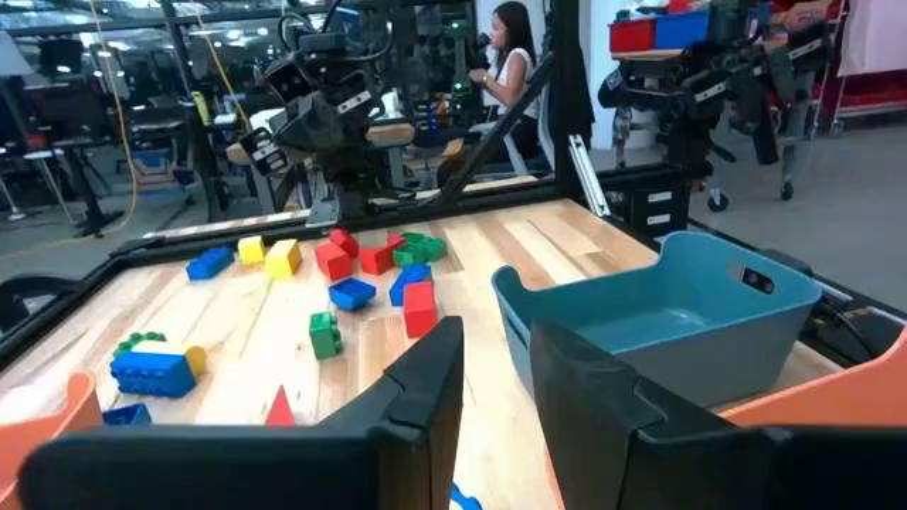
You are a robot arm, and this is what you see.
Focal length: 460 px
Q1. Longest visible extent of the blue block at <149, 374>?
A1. About 6.3 centimeters

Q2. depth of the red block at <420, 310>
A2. About 38.6 centimeters

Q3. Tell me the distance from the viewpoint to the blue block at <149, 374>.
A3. About 34.6 centimeters

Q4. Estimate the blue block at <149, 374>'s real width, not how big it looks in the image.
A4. About 3.0 centimeters

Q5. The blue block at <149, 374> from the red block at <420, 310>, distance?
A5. About 21.2 centimeters

